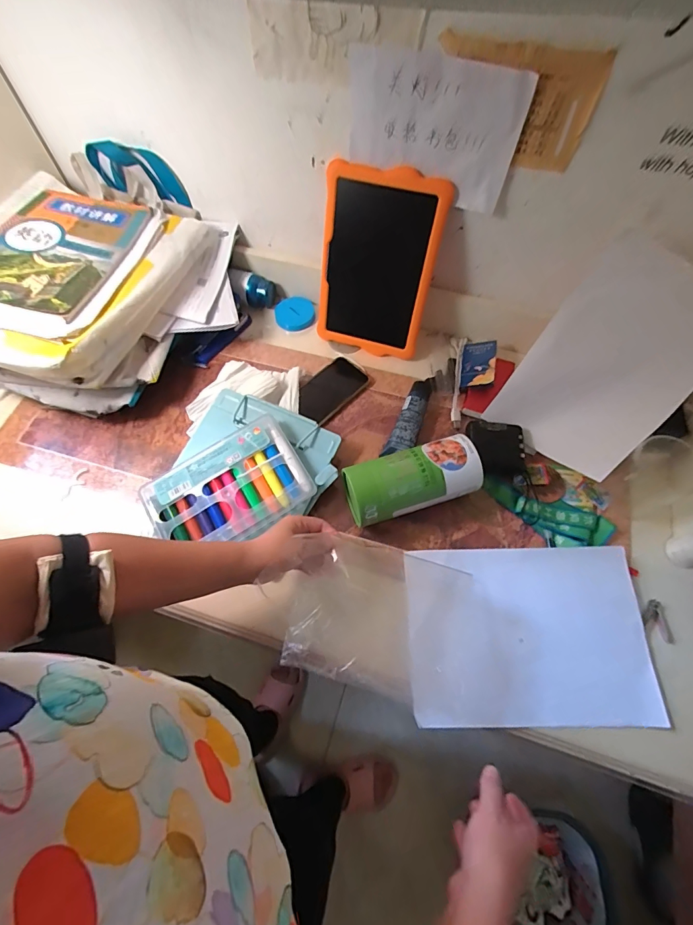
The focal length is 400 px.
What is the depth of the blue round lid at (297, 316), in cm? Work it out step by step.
Edges: (274, 314), (315, 314)
Real size ≈ 7.8 cm
Size in the image = 315 − 274 = 41 px
Depth = focal length × real size / size in the image = 400 × 7.8 / 41 = 76.1 cm
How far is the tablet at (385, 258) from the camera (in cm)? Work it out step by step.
Edges: (400, 167), (375, 356)
Real size ≈ 29.9 cm
Size in the image = √((400 − 375)² + (356 − 167)²) = 191 px
Depth = focal length × real size / size in the image = 400 × 29.9 / 191 = 62.6 cm
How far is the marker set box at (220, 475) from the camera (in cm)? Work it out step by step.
Edges: (156, 535), (296, 455)
Real size ≈ 22.2 cm
Size in the image = √((296 − 156)² + (535 − 455)²) = 161 px
Depth = focal length × real size / size in the image = 400 × 22.2 / 161 = 55.2 cm
